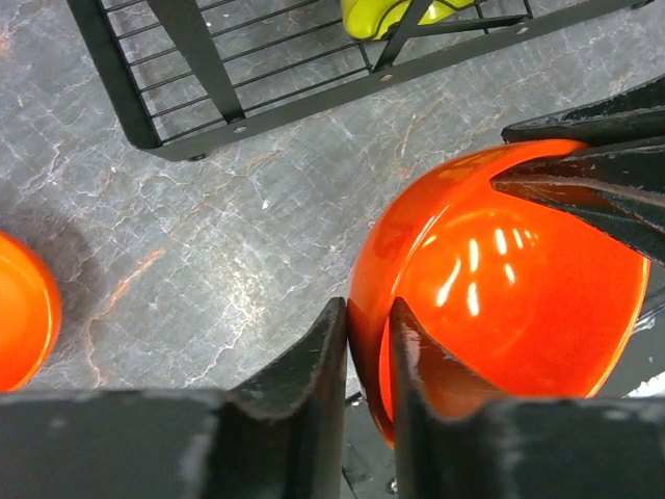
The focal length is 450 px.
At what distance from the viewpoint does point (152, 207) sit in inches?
13.00

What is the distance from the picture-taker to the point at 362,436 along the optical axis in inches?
13.80

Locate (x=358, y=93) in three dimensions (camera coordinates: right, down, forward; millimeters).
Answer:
(18, -102, 293)

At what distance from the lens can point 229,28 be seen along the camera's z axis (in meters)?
0.314

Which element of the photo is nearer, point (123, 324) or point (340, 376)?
point (340, 376)

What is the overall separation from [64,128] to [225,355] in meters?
0.193

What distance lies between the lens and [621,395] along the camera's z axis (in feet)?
1.179

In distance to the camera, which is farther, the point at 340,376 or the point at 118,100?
the point at 118,100

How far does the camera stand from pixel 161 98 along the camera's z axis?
0.325 metres

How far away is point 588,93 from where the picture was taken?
0.342 m

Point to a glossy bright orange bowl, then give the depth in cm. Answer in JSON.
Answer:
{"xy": [519, 281], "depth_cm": 16.8}

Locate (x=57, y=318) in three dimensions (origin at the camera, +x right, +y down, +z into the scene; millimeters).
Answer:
(-165, 42, 285)

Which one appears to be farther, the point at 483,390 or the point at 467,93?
the point at 467,93

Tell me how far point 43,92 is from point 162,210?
0.109 m

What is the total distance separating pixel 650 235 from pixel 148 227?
1.003ft

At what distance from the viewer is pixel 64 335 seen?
13.14 inches

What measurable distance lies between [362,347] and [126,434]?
8.7 cm

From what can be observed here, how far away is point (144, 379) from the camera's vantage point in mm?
340
